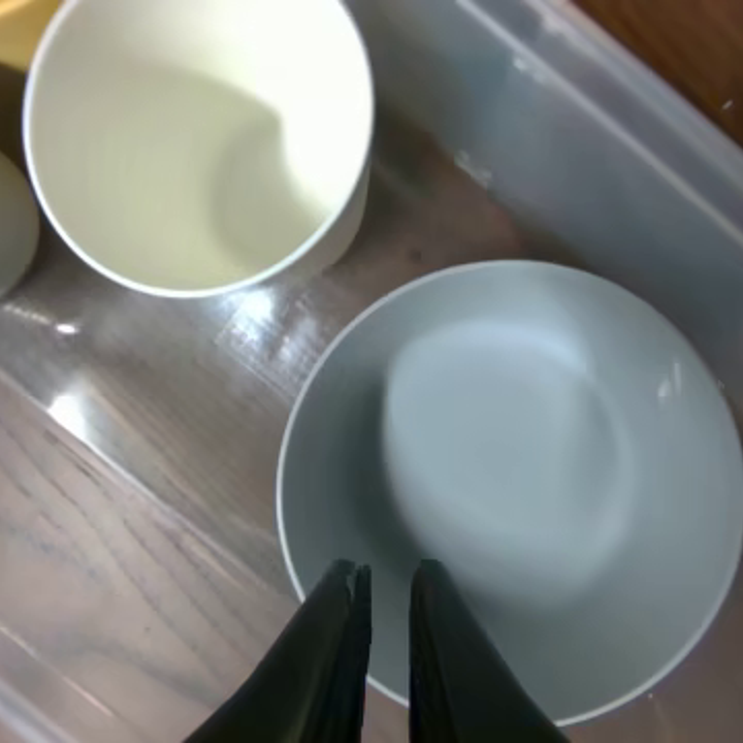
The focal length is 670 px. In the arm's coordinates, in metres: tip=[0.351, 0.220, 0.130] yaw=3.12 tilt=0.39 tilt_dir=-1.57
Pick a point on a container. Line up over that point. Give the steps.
Container: pixel (54, 554)
Going straight down, the gripper lands at: (388, 457)
Error right in the image: about -0.121 m
Error up in the image: about -0.039 m
Image right, in the arm's axes = (cos(yaw), sin(yaw)) = (cos(3.12), sin(3.12)) = (-1.000, 0.022)
Image up, in the arm's axes = (-sin(yaw), cos(yaw)) = (-0.022, -1.000)
Move = error right * image right + error up * image up = -0.121 * (-1.000, 0.022) + (-0.039) * (-0.022, -1.000) = (0.122, 0.036) m
Goal = tip + move = (0.351, 0.220) + (0.122, 0.036) = (0.473, 0.256) m
Distance to move = sqrt(0.122^2 + 0.036^2) = 0.127 m
Lined up already (within 0.02 m)? 0.127 >= 0.02, so no
